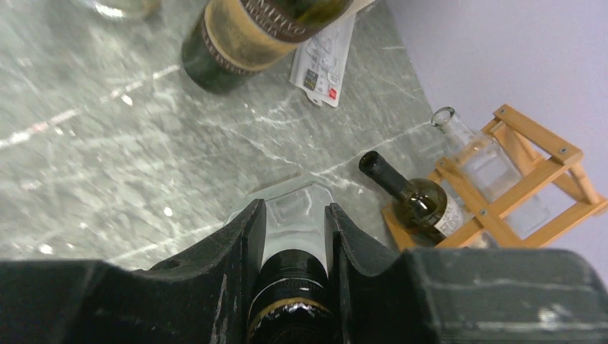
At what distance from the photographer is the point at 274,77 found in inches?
15.31

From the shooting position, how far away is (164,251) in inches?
11.73

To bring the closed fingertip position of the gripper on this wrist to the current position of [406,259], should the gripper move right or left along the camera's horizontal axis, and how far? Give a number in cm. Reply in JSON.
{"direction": "right", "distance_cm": 1.8}

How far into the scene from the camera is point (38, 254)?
0.799 ft

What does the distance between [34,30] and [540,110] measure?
2.079 feet

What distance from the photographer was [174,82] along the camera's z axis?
1.039 feet

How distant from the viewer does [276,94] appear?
389 millimetres

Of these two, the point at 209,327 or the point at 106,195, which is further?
the point at 106,195

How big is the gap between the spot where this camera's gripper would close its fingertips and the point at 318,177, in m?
0.270

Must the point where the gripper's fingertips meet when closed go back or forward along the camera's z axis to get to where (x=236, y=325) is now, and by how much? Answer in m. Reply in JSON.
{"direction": "back", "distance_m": 0.057}

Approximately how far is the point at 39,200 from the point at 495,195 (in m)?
0.482

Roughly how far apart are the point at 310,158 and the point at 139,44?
0.744 feet

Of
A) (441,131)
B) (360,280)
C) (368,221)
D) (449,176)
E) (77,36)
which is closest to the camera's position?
(360,280)

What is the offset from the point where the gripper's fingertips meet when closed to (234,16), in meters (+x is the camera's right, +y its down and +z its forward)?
(-0.047, -0.127, 0.067)

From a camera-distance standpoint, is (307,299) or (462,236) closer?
(307,299)

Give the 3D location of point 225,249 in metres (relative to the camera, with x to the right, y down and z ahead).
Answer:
(-0.023, 0.022, 0.086)

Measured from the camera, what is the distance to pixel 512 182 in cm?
39.3

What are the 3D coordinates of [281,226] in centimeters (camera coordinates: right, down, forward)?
(-3.4, 6.6, 37.0)

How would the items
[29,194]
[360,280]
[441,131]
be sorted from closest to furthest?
[360,280], [29,194], [441,131]

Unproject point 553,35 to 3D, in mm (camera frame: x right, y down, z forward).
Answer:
(336, -187, 425)

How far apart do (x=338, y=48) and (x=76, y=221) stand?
1.239ft

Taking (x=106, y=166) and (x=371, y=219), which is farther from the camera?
(x=371, y=219)

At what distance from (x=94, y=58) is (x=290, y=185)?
23.7 cm

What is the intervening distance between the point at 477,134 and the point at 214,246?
1.230ft

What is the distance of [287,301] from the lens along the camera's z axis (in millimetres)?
100

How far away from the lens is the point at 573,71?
43.2 cm

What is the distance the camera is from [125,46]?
29.2 centimetres
